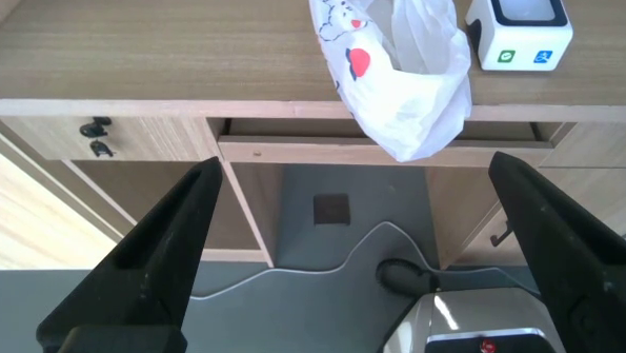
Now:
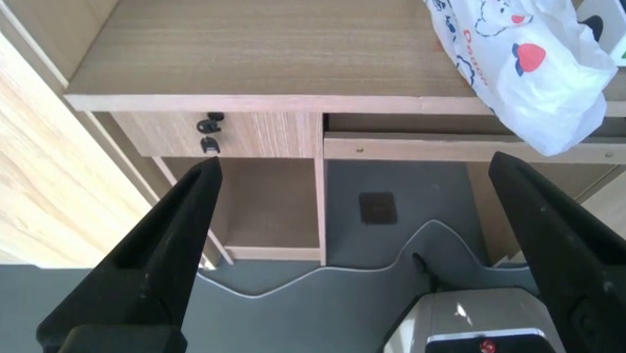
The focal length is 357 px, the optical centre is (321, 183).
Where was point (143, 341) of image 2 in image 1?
on the gripper
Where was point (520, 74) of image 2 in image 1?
[354, 79]
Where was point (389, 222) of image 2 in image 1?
[342, 224]
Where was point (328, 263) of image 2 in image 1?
[276, 265]
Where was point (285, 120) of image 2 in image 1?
[172, 125]
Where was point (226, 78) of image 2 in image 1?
[104, 83]
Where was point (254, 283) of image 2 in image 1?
[199, 285]
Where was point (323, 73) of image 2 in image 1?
[201, 77]
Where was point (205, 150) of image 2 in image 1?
[97, 153]
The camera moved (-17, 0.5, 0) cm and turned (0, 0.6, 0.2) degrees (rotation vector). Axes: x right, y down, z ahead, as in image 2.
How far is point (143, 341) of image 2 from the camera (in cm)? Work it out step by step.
Match in image 1: it moves with the camera, so can't triangulate
Depth ~ 6.7 cm
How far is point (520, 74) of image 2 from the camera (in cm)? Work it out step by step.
Match in image 1: (354, 79)
Lens distortion: small
Corrected for the turn = (354, 79) rotated by (0, -0.6, -0.2) degrees = (350, 79)
Parallax in x = 350 - 520 = -170 px
Pixels from centre = 350 - 321 = 29 px
Depth = (focal length * move right - pixels from centre * move ahead) / parallax = (357 * (-17) - 29 * 0) / (-170) = (-6069 - 0) / (-170) = -6069 / (-170) = 35.7 cm
